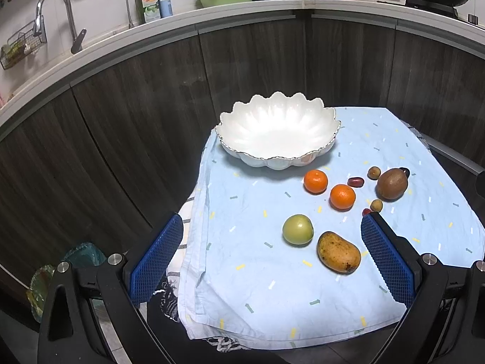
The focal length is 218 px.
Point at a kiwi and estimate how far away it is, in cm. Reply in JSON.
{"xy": [392, 184], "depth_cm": 34.7}
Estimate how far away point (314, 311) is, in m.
0.230
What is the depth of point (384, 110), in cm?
62.1
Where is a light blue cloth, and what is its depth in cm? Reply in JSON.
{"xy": [310, 300], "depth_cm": 24.3}
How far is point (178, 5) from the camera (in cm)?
83.6
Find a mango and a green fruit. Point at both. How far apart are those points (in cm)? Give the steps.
Mango: at (338, 252), depth ≈ 27.1 cm
Green fruit: at (297, 228), depth ≈ 30.3 cm
Gap in the image plane ≈ 6.1 cm
Depth gap = 30.3 - 27.1 = 3.2 cm
Distance = √(gap in the image plane² + depth gap²) = √(6.1² + 3.2²) = 6.9 cm
